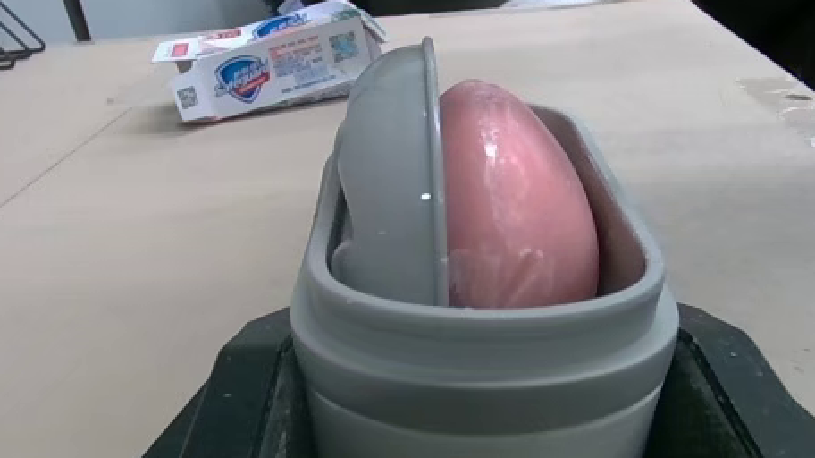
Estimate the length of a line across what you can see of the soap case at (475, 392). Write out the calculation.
True size: about 4.0 cm
Edges: (294, 343), (645, 439)
Size in the image = sqrt((645 - 294)^2 + (439 - 343)^2) = 364 px
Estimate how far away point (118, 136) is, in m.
0.41
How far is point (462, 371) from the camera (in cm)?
6.4
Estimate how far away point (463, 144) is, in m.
0.09
